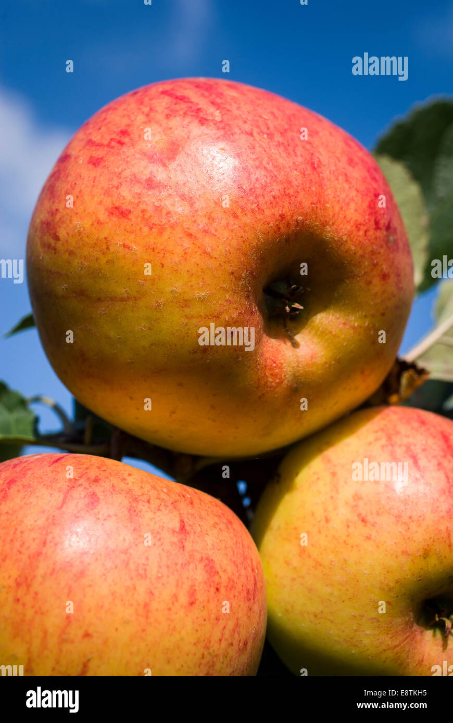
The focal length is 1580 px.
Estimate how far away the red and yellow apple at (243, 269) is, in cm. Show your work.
Edge pixels: (26, 269), (413, 269)
Actual size ~ 7.1 cm
Size in pixels = 413 - 26 = 387 px
Distance = focal length * actual size / size in pixels = 1580 * 7.1 / 387 = 29.0 cm
